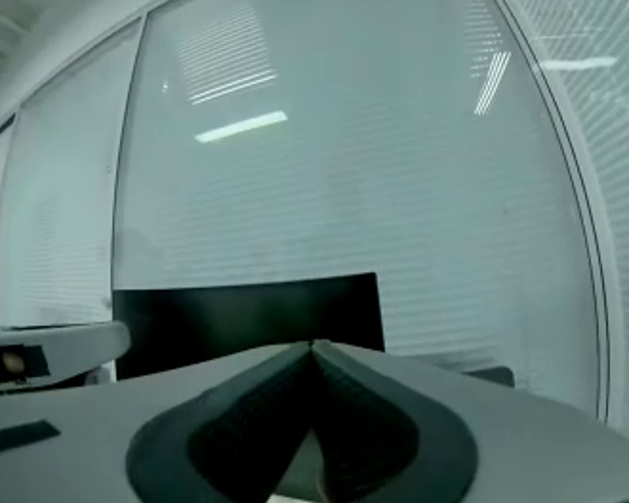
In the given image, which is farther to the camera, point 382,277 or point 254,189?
point 254,189

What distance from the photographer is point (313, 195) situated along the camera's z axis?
64.4 centimetres

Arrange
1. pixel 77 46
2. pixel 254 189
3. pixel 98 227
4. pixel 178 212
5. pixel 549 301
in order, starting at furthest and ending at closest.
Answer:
pixel 77 46 > pixel 98 227 > pixel 178 212 > pixel 254 189 > pixel 549 301

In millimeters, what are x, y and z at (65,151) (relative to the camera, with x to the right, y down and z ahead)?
(-1109, -399, 989)

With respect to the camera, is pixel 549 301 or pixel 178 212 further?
pixel 178 212

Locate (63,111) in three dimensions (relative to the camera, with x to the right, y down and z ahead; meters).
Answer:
(-1.245, -0.636, 1.038)

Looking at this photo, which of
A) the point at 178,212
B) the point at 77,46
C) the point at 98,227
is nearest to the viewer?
the point at 178,212

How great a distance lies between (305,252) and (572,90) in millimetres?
690

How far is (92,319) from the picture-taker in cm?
85.2

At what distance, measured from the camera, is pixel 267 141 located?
2.246 ft

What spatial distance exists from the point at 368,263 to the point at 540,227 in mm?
367

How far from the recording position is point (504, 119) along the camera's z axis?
521mm

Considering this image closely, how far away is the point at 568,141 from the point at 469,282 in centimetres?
37.8

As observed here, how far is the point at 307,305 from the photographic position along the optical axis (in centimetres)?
43.9

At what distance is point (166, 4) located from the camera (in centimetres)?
85.1

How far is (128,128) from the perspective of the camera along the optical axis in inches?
33.59

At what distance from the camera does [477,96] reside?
1.768 ft

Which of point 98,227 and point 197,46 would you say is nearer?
point 197,46

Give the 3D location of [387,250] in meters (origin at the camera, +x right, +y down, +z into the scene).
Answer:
(0.153, 0.000, 0.594)

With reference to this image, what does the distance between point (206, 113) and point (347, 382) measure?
85.9 cm

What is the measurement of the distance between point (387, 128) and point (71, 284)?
3.918 ft

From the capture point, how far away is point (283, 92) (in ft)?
2.228

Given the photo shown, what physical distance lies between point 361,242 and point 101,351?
518 millimetres
